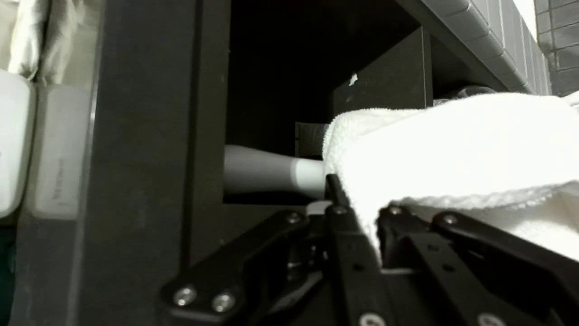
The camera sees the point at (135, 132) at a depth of 5.0 inches.
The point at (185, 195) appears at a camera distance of 5.5 inches.
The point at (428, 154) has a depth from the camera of 5.7 inches.
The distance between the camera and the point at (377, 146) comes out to 5.9 inches.
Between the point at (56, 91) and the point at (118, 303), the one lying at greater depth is the point at (56, 91).
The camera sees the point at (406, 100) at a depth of 13.6 inches.
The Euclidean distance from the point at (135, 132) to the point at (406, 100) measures 11.4 inches.
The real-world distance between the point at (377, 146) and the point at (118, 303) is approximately 4.7 inches.
